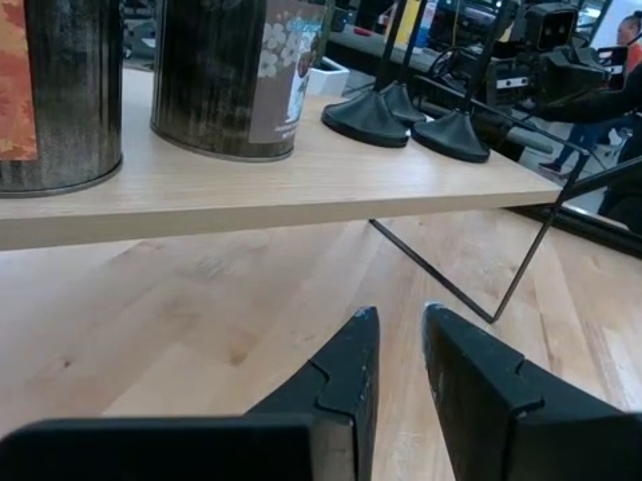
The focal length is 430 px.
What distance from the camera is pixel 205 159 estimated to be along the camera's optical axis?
21.1 centimetres

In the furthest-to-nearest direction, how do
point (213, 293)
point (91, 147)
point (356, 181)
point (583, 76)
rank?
point (583, 76), point (213, 293), point (356, 181), point (91, 147)

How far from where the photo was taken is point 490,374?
0.218 feet

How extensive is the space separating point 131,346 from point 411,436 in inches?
7.50

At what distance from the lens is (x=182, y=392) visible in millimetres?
269

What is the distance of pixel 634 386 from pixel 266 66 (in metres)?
0.417

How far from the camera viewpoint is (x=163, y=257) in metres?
0.380

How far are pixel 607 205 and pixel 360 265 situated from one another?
574 millimetres

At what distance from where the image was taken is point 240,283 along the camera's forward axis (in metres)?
0.371

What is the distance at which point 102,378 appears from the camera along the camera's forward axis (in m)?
0.266

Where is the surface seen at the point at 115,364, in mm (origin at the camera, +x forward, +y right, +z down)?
(276, -126, 76)

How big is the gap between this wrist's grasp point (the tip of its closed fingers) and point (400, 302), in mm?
302

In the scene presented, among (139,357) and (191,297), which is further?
(191,297)

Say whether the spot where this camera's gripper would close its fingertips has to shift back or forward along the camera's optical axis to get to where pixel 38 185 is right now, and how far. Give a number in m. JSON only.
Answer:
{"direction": "forward", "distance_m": 0.040}

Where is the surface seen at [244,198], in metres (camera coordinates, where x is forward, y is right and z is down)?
(0.185, -0.032, -0.018)

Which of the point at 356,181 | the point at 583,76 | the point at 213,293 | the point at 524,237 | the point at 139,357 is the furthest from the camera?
the point at 524,237

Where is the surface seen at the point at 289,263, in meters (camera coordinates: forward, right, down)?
(0.414, -0.029, 0.022)

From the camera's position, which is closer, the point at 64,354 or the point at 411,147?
the point at 64,354

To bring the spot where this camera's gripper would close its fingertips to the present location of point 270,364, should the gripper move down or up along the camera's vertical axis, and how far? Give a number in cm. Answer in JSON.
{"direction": "down", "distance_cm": 6.6}

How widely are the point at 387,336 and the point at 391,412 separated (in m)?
0.077

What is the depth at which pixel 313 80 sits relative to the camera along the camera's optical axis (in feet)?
1.901

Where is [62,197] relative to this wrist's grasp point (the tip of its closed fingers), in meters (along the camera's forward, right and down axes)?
(0.046, -0.107, -0.035)

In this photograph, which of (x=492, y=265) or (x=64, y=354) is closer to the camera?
(x=64, y=354)

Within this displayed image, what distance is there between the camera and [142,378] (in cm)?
27.2

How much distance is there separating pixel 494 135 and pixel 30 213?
673 millimetres

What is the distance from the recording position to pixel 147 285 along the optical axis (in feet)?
1.128

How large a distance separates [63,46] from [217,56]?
0.070m
